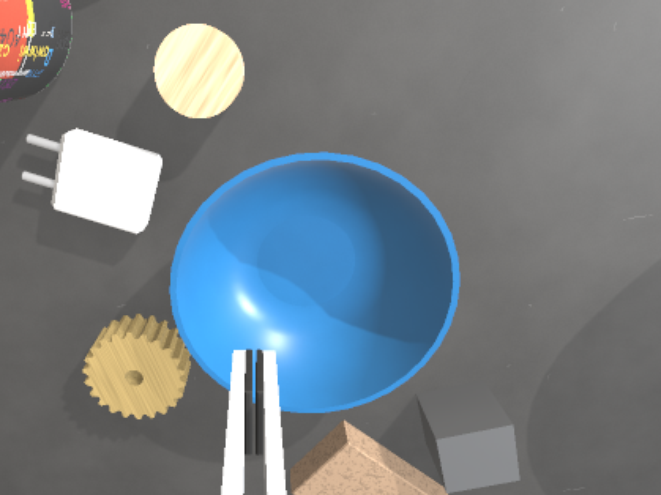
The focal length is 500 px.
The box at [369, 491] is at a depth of 30.8 cm.
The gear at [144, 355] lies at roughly 25.7 cm from the camera.
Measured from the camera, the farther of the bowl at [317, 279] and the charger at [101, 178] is the bowl.
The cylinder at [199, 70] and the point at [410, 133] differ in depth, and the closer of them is the cylinder at [199, 70].
